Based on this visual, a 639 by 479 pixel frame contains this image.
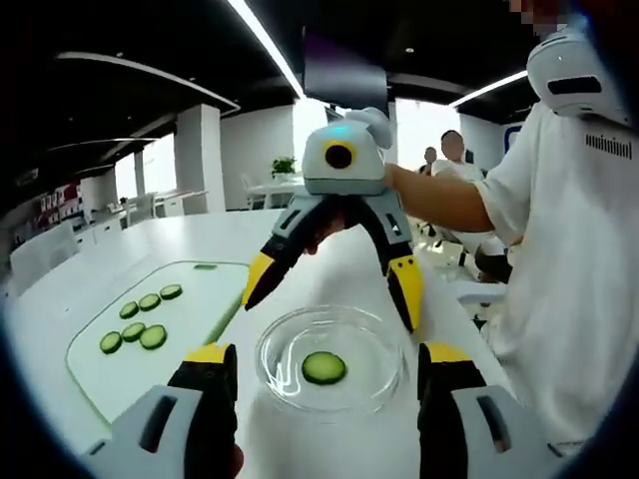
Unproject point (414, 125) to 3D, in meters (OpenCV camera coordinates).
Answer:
(2.081, -2.765, 4.079)

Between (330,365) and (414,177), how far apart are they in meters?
0.257

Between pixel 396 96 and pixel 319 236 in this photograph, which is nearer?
pixel 319 236

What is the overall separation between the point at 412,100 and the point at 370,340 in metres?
5.469

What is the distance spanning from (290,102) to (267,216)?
467.2 centimetres

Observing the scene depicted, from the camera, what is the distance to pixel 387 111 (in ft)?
3.203

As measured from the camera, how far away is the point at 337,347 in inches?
6.22

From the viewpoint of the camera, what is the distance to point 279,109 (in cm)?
413.1

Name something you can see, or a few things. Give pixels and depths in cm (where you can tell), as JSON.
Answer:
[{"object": "white table", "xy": [120, 259]}, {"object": "pale green cutting board", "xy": [160, 334], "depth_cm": 14.0}, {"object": "petri dish", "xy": [331, 361], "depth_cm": 13.7}]

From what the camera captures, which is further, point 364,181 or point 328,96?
point 328,96

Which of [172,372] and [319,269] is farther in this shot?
[319,269]

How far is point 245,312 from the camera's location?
203mm

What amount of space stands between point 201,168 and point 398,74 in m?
4.223

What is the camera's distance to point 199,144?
3.257 meters

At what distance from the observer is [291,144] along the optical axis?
4349 mm

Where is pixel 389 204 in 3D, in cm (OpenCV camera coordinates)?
(5.8, -3.6, 18.5)

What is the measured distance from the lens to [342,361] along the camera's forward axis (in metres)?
0.138

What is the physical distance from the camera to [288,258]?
17.9 cm
